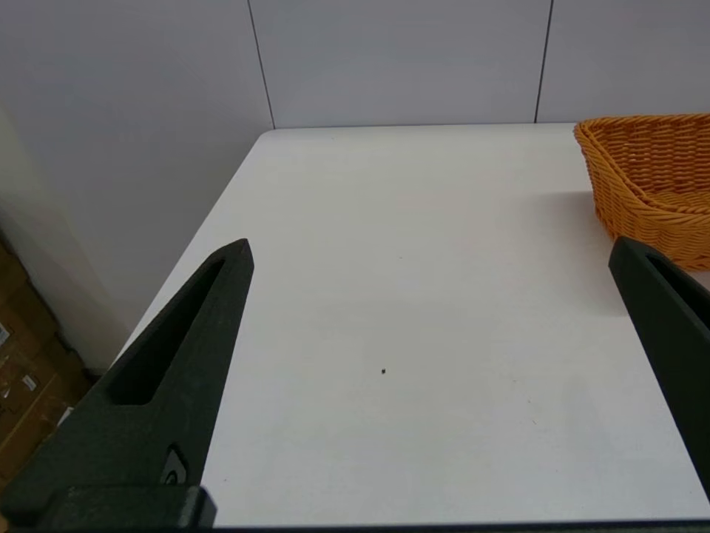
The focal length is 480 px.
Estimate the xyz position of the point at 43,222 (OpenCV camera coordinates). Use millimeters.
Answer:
(-516, -73, 848)

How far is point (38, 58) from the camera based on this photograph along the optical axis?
67.5cm

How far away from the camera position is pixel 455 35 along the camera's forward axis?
2.040 feet

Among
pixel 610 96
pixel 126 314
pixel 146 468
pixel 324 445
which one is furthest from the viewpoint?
pixel 126 314

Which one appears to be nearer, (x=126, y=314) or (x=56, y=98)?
(x=56, y=98)

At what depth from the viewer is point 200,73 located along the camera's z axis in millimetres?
673

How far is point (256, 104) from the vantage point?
699 millimetres

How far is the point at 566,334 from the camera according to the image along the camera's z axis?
37.4 cm

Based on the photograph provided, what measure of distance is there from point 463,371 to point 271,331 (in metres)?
0.162

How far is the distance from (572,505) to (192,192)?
2.294ft

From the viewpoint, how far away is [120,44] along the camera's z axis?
2.152 ft

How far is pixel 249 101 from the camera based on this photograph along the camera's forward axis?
69.5cm

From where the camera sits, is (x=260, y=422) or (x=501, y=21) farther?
(x=501, y=21)

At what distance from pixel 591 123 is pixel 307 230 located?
12.62 inches

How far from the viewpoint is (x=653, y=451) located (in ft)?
0.951

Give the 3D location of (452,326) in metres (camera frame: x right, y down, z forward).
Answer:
(0.083, 0.050, 0.393)

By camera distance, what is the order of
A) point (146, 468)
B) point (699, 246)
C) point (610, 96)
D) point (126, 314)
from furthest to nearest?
point (126, 314) > point (610, 96) > point (699, 246) > point (146, 468)

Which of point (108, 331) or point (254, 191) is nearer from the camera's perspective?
point (254, 191)

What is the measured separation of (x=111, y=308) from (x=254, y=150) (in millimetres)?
508

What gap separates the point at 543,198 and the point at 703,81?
343mm

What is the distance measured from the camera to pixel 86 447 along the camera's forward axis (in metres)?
0.070

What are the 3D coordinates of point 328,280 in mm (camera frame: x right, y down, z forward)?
(-24, 13, 451)

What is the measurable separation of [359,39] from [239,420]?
1.675 ft
